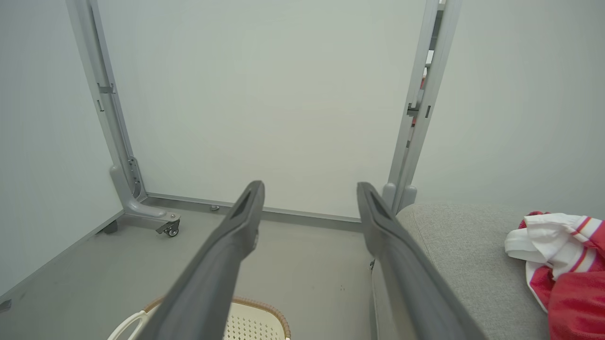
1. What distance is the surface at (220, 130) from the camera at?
779 mm
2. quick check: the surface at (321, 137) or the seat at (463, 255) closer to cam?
the seat at (463, 255)
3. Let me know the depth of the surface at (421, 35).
588 mm
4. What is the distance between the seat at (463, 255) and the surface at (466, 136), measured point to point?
463 mm
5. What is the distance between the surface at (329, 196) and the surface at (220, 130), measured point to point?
443 mm
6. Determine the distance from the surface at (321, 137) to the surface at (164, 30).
569 mm
